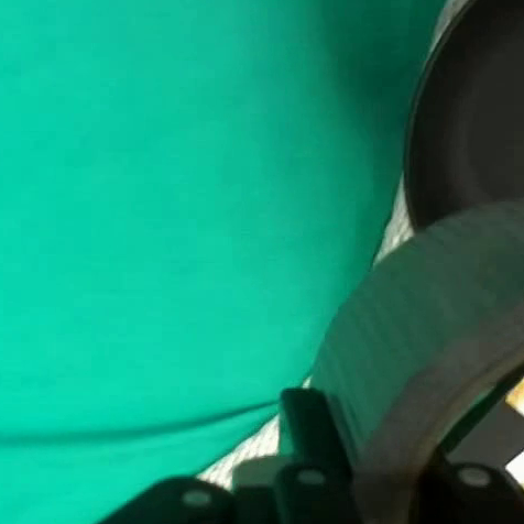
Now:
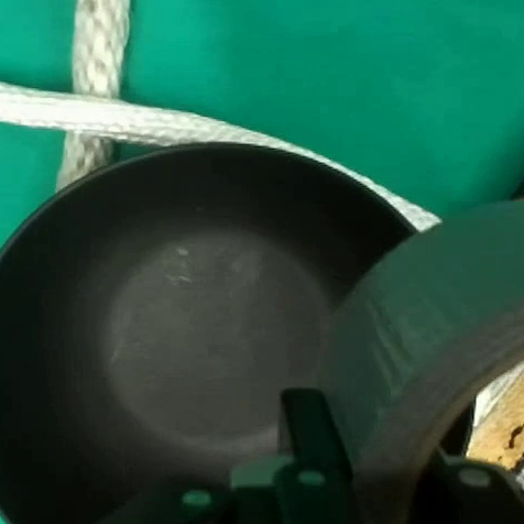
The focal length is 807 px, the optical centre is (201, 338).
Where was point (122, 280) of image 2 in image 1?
[503, 63]
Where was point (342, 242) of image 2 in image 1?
out of view
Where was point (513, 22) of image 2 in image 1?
out of view
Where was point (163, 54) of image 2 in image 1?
out of view
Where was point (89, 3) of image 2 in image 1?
out of view
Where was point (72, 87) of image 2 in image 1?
out of view
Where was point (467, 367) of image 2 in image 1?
on the gripper
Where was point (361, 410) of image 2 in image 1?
on the gripper
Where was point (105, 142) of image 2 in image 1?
out of view
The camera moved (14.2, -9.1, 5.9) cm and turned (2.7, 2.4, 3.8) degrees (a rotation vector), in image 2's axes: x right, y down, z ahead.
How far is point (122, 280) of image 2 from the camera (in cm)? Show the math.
Same point in image 1: (503, 63)
Lens distortion: small
Corrected for the turn = (503, 63) rotated by (-2.7, -2.4, -3.8) degrees = (444, 91)
Parallax in x = 444 - 122 = 322 px
Pixels from centre = 444 - 201 = 243 px
Depth = (focal length · move right - pixels from centre · move ahead) / parallax = (807 · 14.2 - 243 · 5.9) / 322 = (11459.4 - 1433.7) / 322 = 10025.7 / 322 = 31.1 cm
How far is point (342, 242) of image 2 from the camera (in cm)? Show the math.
Same point in image 1: out of view, so can't triangulate
Depth by eye ≈ 28.9 cm
